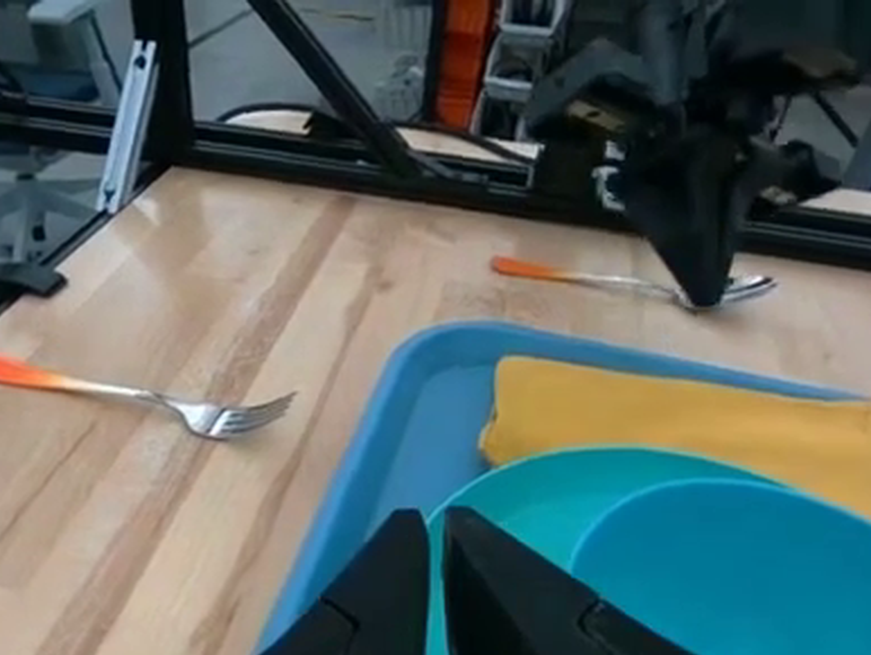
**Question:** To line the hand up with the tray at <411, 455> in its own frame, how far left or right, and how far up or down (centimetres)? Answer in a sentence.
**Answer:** The in-plane displacement from the gripper axis to the tray at <411, 455> amounts to 1.8 cm right and 10.8 cm down.

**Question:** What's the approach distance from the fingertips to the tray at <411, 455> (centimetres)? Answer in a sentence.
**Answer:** Moving straight along its axis, the tool tip reaches the level of the tray at <411, 455> after 27.4 cm.

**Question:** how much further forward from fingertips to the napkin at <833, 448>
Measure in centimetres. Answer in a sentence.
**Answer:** Moving straight along its axis, the tool tip reaches the level of the napkin at <833, 448> after 27.0 cm.

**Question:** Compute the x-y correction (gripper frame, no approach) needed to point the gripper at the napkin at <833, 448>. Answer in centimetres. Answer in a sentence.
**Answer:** To center the napkin at <833, 448> on the tool axis, the gripper moves 25.0 cm right and 10.2 cm down.

